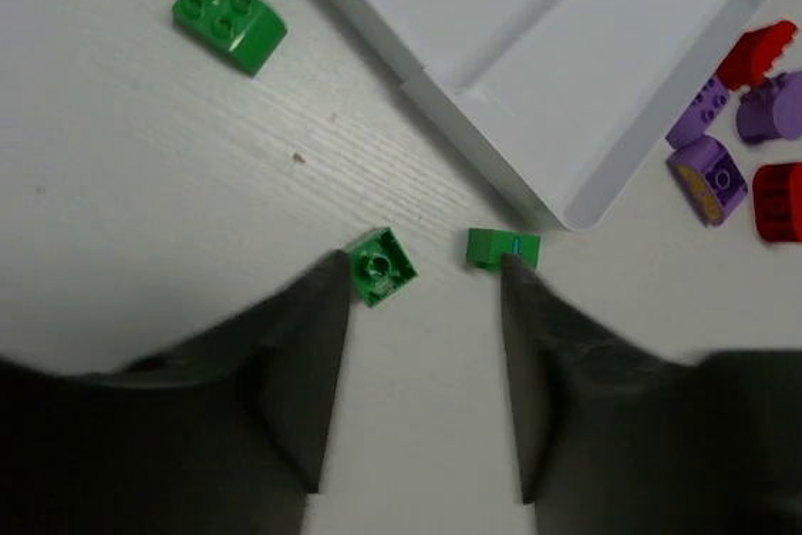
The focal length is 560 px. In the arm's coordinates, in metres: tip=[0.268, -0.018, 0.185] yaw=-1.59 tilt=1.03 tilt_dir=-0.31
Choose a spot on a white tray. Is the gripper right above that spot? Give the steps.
White tray: at (551, 0)
Spot straight below the gripper: (301, 255)
Error right in the image ≈ 0.152 m
Error up in the image ≈ 0.164 m
Image right, in the arm's axes = (cos(yaw), sin(yaw)) = (cos(-1.59), sin(-1.59)) = (-0.019, -1.000)
Image up, in the arm's axes = (-sin(yaw), cos(yaw)) = (1.000, -0.019)
Move = error right × image right + error up × image up = 0.152 × (-0.019, -1.000) + 0.164 × (1.000, -0.019) = (0.161, -0.155) m
Goal = tip + move = (0.268, -0.018) + (0.161, -0.155) = (0.429, -0.173) m
Length of the move = √(0.161² + (-0.155)²) = 0.223 m
Lined up (within 0.02 m)? 0.223 ≥ 0.02, so no
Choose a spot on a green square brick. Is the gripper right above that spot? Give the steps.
Green square brick: at (380, 266)
Spot straight below the gripper: (301, 255)
Error right in the image ≈ 0.039 m
Error up in the image ≈ -0.006 m
Image right, in the arm's axes = (cos(yaw), sin(yaw)) = (cos(-1.59), sin(-1.59)) = (-0.019, -1.000)
Image up, in the arm's axes = (-sin(yaw), cos(yaw)) = (1.000, -0.019)
Move = error right × image right + error up × image up = 0.039 × (-0.019, -1.000) + (-0.006) × (1.000, -0.019) = (-0.007, -0.039) m
Goal = tip + move = (0.268, -0.018) + (-0.007, -0.039) = (0.261, -0.057) m
Length of the move = √((-0.007)² + (-0.039)²) = 0.040 m
Lined up (within 0.02 m)? 0.040 ≥ 0.02, so no
